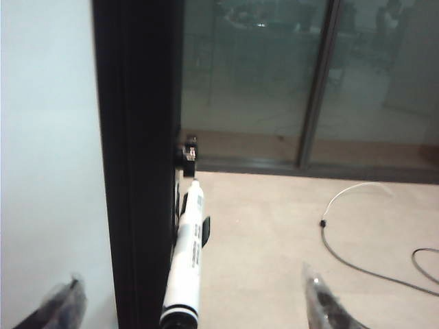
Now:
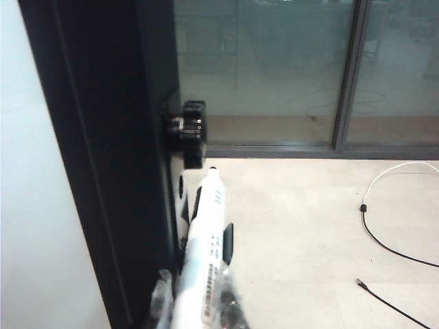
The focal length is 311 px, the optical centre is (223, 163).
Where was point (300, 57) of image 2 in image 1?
[271, 80]
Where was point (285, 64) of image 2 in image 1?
[257, 86]
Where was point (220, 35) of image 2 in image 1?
[198, 53]
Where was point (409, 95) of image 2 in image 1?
[367, 122]
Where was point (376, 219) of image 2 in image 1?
[333, 234]
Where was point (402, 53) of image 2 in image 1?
[362, 83]
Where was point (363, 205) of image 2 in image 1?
[322, 221]
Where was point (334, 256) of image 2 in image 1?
[294, 267]
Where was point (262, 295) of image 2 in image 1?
[226, 302]
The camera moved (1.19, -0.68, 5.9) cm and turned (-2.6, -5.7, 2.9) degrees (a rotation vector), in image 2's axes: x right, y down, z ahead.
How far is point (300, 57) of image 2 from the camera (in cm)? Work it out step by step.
Match in image 1: (271, 80)
Lens distortion: small
Corrected for the turn = (271, 80) rotated by (2.6, 5.7, -2.9) degrees = (299, 60)
Shift in y = 60 - 57 = 3 px, too small to triangulate
Depth by eye ~ 158.1 cm
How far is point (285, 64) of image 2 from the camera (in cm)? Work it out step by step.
Match in image 1: (257, 86)
Lens distortion: small
Corrected for the turn = (257, 86) rotated by (2.6, 5.7, -2.9) degrees = (285, 67)
Shift in y = 67 - 64 = 3 px, too small to triangulate
Depth by eye ~ 160.1 cm
